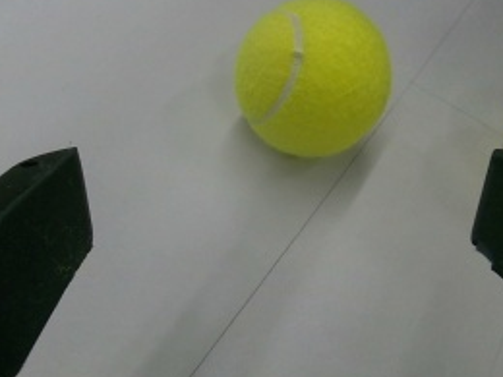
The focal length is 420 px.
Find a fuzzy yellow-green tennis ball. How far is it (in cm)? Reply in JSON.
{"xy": [314, 70], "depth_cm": 15.1}
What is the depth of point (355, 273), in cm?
17.5
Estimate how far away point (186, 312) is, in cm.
15.9
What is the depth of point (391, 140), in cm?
21.3
